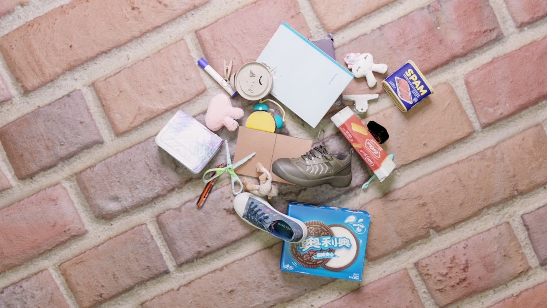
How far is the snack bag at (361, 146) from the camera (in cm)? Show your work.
Endpoints: (338, 111), (389, 174)
Actual size ≈ 22.6 cm
Size in the image = √((389 − 338)² + (174 − 111)²) = 81 px
Focal length ≈ 390 px
Distance = focal length × actual size ÷ size in the image = 390 × 22.6 ÷ 81 = 108.8 cm
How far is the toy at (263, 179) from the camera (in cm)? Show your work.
Endpoints: (257, 162), (276, 196)
Actual size ≈ 11.1 cm
Size in the image = √((276 − 257)² + (196 − 162)²) = 39 px
Distance = focal length × actual size ÷ size in the image = 390 × 11.1 ÷ 39 = 111.0 cm
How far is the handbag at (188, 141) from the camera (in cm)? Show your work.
Endpoints: (166, 123), (211, 158)
Actual size ≈ 16.3 cm
Size in the image = √((211 − 166)² + (158 − 123)²) = 57 px
Distance = focal length × actual size ÷ size in the image = 390 × 16.3 ÷ 57 = 111.5 cm
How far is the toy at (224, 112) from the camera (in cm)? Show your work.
Endpoints: (205, 114), (243, 114)
Actual size ≈ 10.8 cm
Size in the image = 243 − 205 = 38 px
Distance = focal length × actual size ÷ size in the image = 390 × 10.8 ÷ 38 = 110.8 cm
